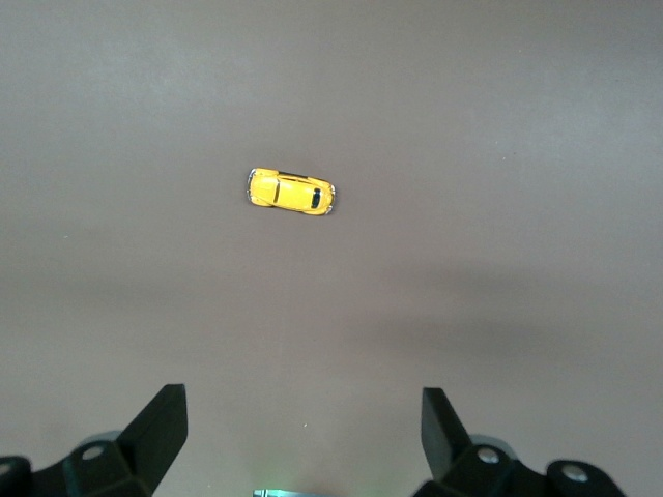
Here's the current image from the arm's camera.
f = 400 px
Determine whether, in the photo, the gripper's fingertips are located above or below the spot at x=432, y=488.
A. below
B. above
B
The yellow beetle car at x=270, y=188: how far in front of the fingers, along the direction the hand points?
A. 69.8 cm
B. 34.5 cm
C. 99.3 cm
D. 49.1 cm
B
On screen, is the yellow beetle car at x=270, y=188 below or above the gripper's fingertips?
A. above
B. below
A
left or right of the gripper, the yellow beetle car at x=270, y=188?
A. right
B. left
B
